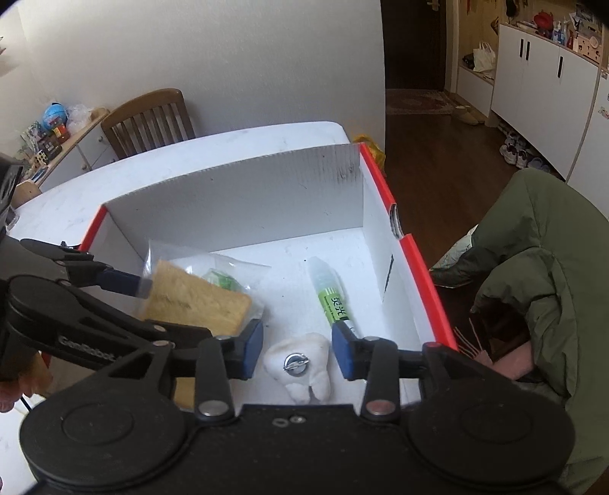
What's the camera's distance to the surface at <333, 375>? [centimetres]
21.8
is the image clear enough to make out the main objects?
Yes, the lighting is even and the main objects are easy to make out, though it's a little soft.
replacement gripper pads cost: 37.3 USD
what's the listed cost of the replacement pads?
37.3 USD
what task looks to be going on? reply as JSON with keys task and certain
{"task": "picking up or placing items in an open box with a gripper", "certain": false}
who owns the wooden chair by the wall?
can't tell from the photo
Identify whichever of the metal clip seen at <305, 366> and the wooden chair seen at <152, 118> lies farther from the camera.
wooden chair
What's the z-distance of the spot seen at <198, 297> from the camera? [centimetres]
20.7
